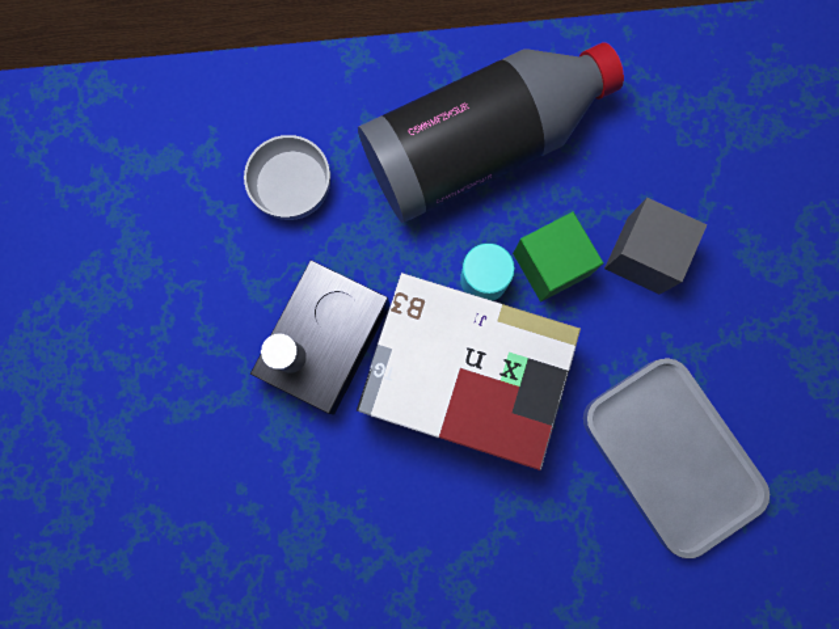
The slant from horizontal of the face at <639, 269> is 89 degrees.
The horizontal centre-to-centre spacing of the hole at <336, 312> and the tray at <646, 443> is 8 inches.
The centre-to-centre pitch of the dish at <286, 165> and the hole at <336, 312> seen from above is 4 inches.
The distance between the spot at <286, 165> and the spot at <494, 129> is 5 inches.
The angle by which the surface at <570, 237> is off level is 0 degrees.
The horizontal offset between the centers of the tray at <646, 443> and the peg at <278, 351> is 9 inches.
